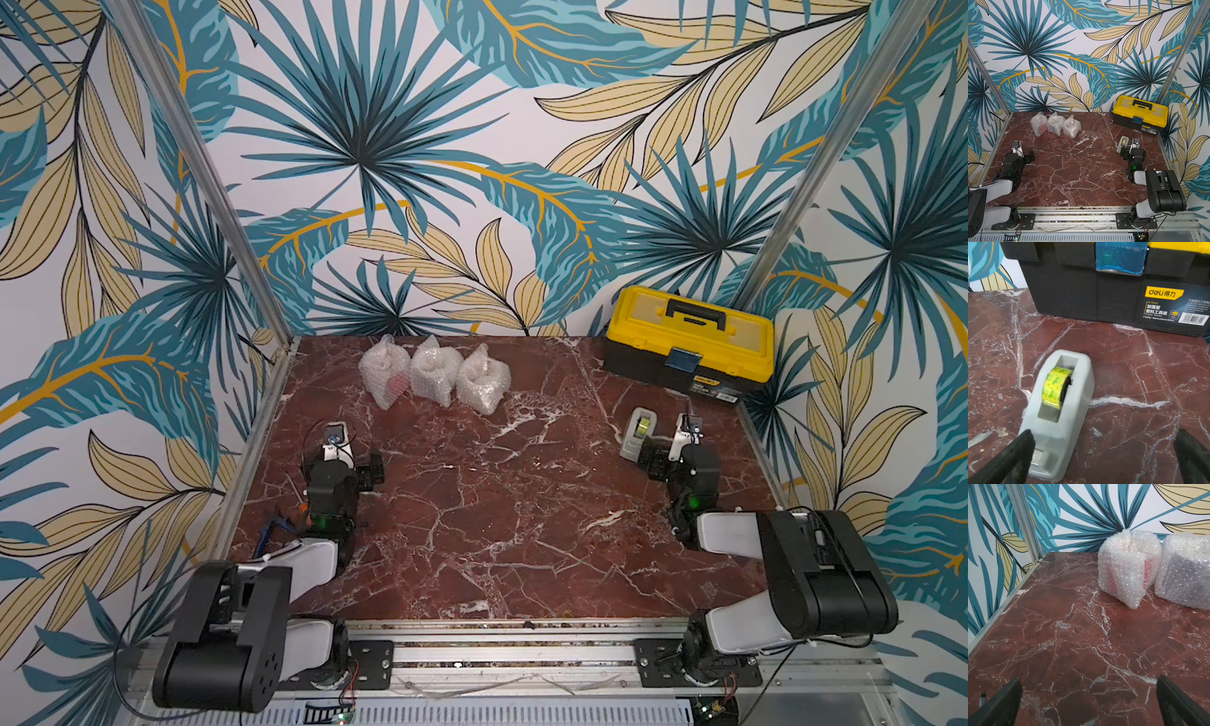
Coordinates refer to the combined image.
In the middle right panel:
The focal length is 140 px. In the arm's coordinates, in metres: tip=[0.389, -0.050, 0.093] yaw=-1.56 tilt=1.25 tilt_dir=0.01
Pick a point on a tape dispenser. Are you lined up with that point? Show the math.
Tape dispenser: pixel (1058, 405)
Where the gripper would land, going straight down: (1102, 462)
Gap right in the image ≈ -0.045 m
Gap up in the image ≈ 0.033 m
Image right, in the arm's axes = (cos(yaw), sin(yaw)) = (cos(-1.56), sin(-1.56)) = (0.011, -1.000)
Image up, in the arm's axes = (-sin(yaw), cos(yaw)) = (1.000, 0.011)
Move = gap right · image right + gap up · image up = -0.045 · (0.011, -1.000) + 0.033 · (1.000, 0.011) = (0.033, 0.045) m
Goal = tip + move = (0.389, -0.050) + (0.033, 0.045) = (0.422, -0.005) m
Length of the move = √(0.033² + 0.045²) = 0.056 m
Lined up (within 0.02 m)? 0.056 ≥ 0.02, so no
